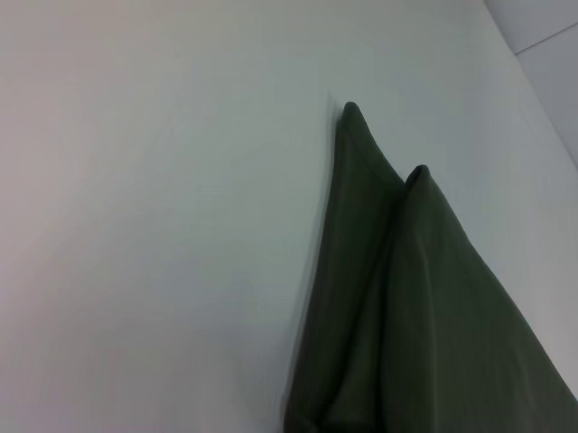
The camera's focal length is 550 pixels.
### For the log: distance between the spot at pixel (243, 391) and the spot at pixel (531, 27)?
[A] 91.8 centimetres
[B] 186.2 centimetres
[C] 45.3 centimetres
[D] 377.8 centimetres
[A] 91.8 centimetres

### Along the viewing direction, how far away is the spot at pixel (253, 414)?
[A] 35.1 centimetres
[B] 18.3 centimetres
[B] 18.3 centimetres

### Find the depth of the spot at pixel (73, 130).
[A] 9.8 centimetres
[B] 27.9 centimetres
[C] 16.5 centimetres
[C] 16.5 centimetres

